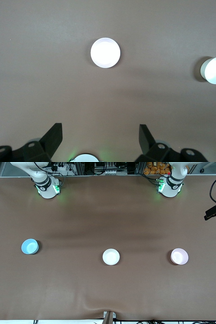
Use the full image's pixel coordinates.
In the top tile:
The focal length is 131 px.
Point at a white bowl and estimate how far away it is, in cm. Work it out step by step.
Pixel: (210, 70)
Opposite edges: (208, 59), (208, 81)
Apparent size = 81 - 59 = 22 px
Physical size ≈ 9.7 cm
Depth = focal length * physical size / apparent size = 131 * 9.7 / 22 = 57.8 cm
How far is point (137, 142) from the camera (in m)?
0.67
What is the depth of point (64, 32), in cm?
54.9
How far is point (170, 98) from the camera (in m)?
0.62
